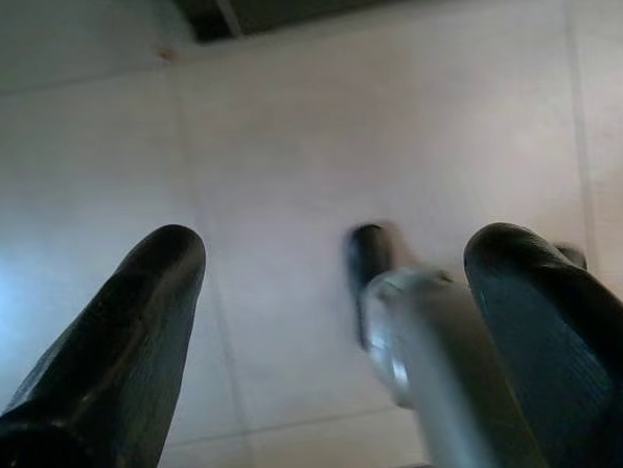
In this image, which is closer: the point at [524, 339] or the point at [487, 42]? The point at [524, 339]
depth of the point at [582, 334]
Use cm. Approximately 6.4 cm
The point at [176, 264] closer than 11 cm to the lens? Yes
